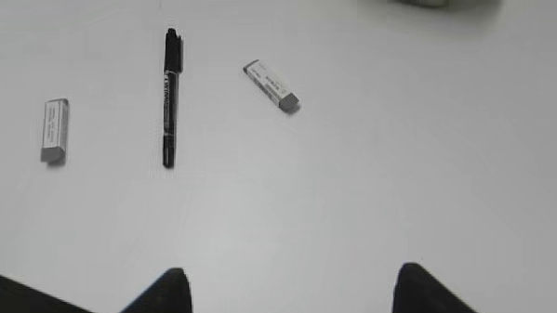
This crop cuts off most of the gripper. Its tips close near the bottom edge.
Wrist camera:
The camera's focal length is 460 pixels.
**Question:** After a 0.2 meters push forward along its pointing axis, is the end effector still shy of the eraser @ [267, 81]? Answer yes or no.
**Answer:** yes

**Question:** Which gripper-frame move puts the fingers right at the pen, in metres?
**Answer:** left: 0.103 meters, then up: 0.017 meters, then forward: 0.326 meters

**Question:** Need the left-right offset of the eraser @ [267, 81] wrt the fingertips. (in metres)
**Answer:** left: 0.018 meters

